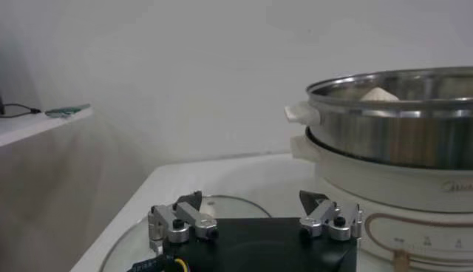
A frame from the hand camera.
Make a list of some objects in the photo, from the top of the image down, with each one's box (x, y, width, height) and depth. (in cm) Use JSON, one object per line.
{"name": "stainless steel steamer pot", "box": [285, 67, 188, 103], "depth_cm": 23.4}
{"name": "white shelf", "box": [0, 108, 93, 39], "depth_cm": 42.5}
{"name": "white electric cooker", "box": [291, 135, 182, 136], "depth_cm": 26.6}

